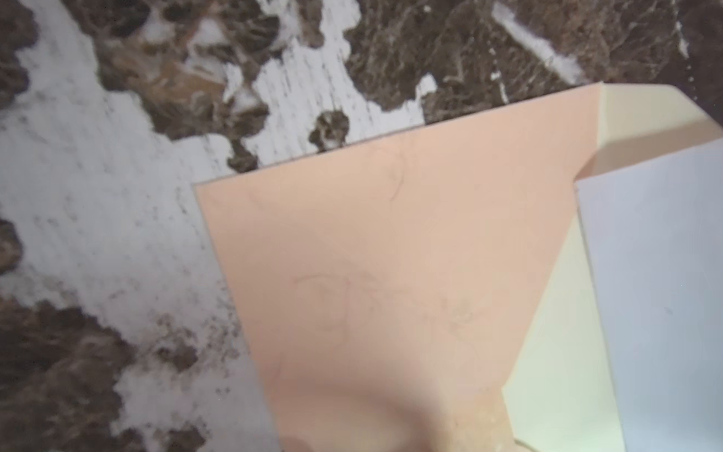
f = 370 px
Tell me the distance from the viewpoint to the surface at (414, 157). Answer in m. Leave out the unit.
0.096
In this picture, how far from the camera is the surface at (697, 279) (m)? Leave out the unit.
0.095
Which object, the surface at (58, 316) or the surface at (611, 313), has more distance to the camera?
surface at (611, 313)
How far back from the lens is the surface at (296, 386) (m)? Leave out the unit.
0.091
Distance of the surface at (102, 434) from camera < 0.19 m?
yes
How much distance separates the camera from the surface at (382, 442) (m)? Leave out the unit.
0.095
